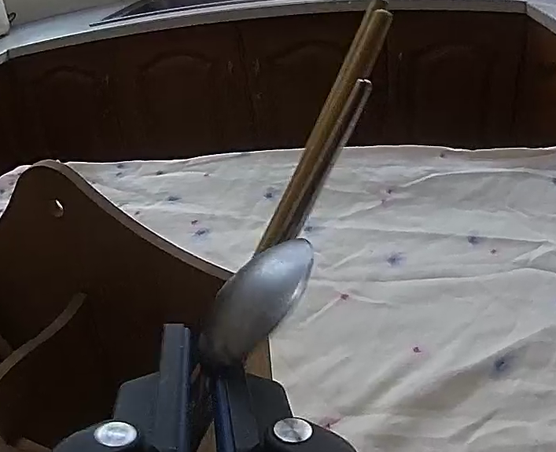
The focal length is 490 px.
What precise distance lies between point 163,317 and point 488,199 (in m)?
0.34

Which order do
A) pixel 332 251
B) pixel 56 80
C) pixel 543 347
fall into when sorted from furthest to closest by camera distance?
1. pixel 56 80
2. pixel 332 251
3. pixel 543 347

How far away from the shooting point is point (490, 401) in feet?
0.84

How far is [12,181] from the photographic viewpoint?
0.52m

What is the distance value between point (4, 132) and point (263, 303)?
137.1 cm

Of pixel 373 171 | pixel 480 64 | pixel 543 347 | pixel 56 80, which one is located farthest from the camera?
pixel 56 80

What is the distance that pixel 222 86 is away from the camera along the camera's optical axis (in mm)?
1192

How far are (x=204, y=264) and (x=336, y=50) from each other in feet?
3.48

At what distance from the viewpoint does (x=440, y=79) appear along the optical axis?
1107 mm

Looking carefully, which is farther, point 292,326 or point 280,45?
point 280,45

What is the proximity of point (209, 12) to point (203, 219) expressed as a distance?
0.83m

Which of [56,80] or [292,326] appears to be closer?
[292,326]

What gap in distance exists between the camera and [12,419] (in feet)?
0.44

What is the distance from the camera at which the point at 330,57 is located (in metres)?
1.12

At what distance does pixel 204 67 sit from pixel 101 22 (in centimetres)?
33.8

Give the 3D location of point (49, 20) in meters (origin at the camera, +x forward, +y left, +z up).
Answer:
(1.569, 0.840, 0.791)

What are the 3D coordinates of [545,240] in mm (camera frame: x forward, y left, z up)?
(358, -224, -14)

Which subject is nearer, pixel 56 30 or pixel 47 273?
pixel 47 273

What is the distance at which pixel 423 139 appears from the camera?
1205mm

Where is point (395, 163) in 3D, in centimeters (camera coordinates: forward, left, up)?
(45.5, -11.5, 5.8)

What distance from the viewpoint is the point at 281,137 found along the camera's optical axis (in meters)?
1.25

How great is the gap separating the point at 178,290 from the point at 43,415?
0.07m

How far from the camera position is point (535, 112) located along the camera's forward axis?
3.296 ft
